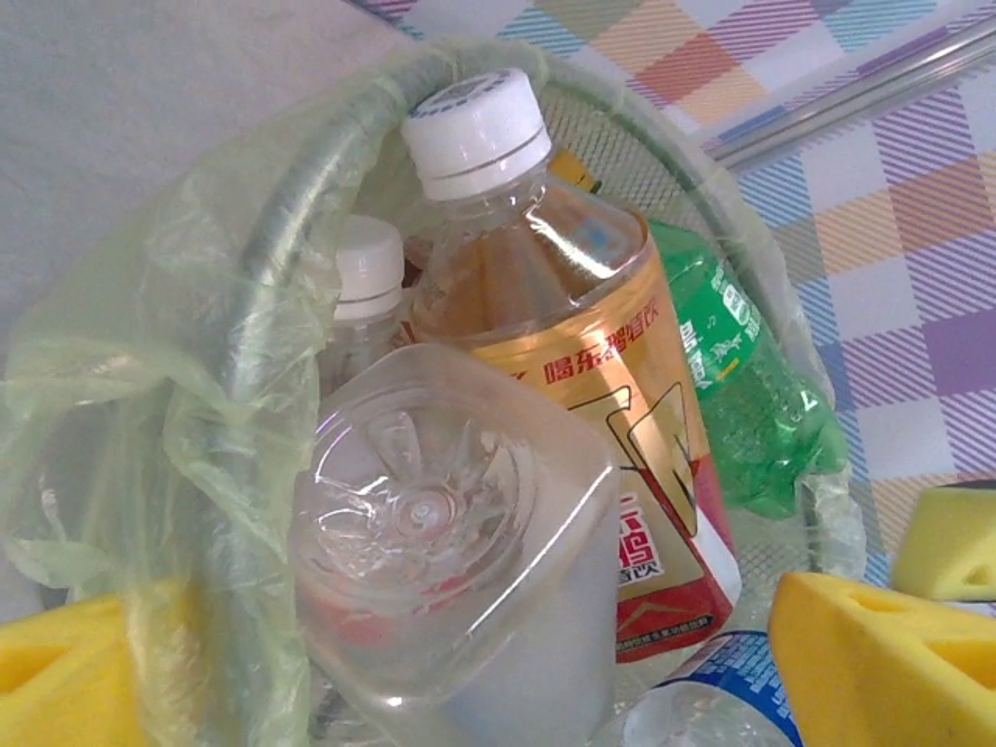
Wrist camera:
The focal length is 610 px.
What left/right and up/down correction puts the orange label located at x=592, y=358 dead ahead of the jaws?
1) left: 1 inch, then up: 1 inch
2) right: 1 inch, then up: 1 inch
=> 2
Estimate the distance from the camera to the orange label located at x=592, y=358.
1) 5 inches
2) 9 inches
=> 1
